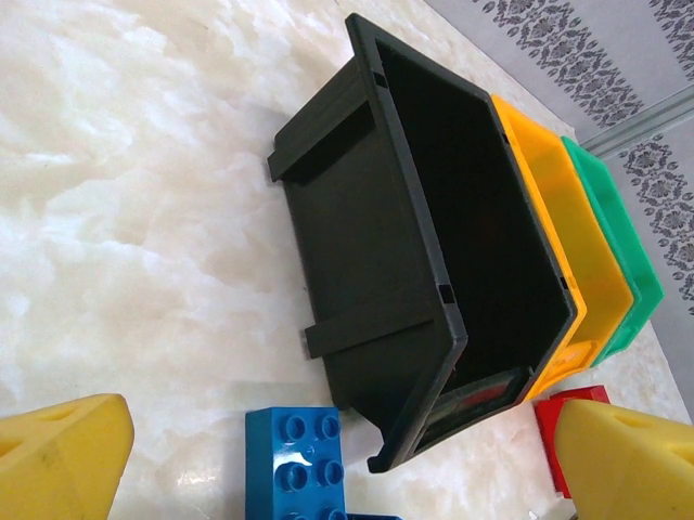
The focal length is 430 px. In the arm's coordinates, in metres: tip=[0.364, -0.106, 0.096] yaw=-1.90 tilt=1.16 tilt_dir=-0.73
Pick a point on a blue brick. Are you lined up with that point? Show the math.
Blue brick: at (295, 471)
Spot straight below the gripper: (184, 454)
Gap right in the image ≈ 0.033 m
Gap up in the image ≈ -0.004 m
Image right, in the arm's axes = (cos(yaw), sin(yaw)) = (cos(-1.90), sin(-1.90)) = (-0.323, -0.946)
Image up, in the arm's axes = (-sin(yaw), cos(yaw)) = (0.946, -0.323)
Move = gap right * image right + gap up * image up = 0.033 * (-0.323, -0.946) + (-0.004) * (0.946, -0.323) = (-0.014, -0.030) m
Goal = tip + move = (0.364, -0.106) + (-0.014, -0.030) = (0.350, -0.136) m
Length of the move = sqrt((-0.014)^2 + (-0.030)^2) = 0.033 m
Lined up (within 0.02 m)? 0.033 >= 0.02, so no
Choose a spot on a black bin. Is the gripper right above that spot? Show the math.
Black bin: at (441, 302)
Spot straight below the gripper: (184, 454)
Gap right in the image ≈ 0.044 m
Gap up in the image ≈ 0.044 m
Image right, in the arm's axes = (cos(yaw), sin(yaw)) = (cos(-1.90), sin(-1.90)) = (-0.323, -0.946)
Image up, in the arm's axes = (-sin(yaw), cos(yaw)) = (0.946, -0.323)
Move = gap right * image right + gap up * image up = 0.044 * (-0.323, -0.946) + 0.044 * (0.946, -0.323) = (0.027, -0.056) m
Goal = tip + move = (0.364, -0.106) + (0.027, -0.056) = (0.391, -0.162) m
Length of the move = sqrt(0.027^2 + (-0.056)^2) = 0.062 m
Lined up (within 0.02 m)? 0.062 >= 0.02, so no
